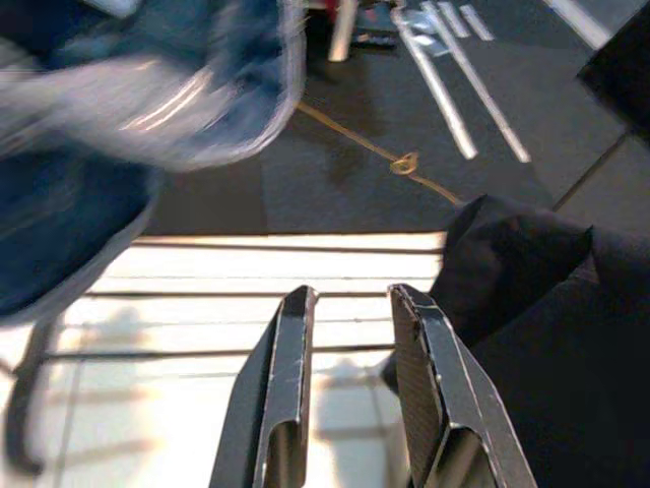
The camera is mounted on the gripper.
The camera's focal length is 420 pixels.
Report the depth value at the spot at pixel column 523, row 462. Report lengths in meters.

0.064 meters from the camera.

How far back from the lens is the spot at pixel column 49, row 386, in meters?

Roughly 0.729 meters.

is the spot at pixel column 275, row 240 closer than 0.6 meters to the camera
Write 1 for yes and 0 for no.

0

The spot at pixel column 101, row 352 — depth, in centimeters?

I'd say 74.7 centimeters.

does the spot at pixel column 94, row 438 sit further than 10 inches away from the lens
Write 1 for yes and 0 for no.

1

